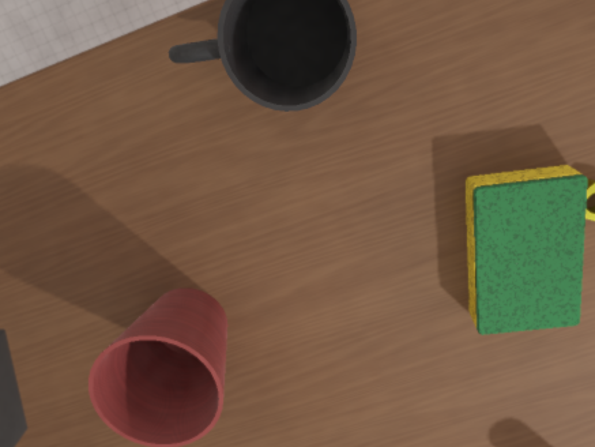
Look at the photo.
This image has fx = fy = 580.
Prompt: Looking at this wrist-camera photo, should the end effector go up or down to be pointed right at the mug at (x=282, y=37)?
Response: Up

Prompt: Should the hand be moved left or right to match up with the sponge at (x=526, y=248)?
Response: Right

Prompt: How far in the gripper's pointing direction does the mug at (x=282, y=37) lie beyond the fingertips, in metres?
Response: About 0.337 meters

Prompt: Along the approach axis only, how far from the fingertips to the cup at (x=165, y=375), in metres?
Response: About 0.311 meters

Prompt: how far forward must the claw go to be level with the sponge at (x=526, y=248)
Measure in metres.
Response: About 0.306 meters

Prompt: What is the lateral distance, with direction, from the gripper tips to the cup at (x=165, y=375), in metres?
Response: 0.119 meters to the left

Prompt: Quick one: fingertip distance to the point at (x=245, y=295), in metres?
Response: About 0.381 meters

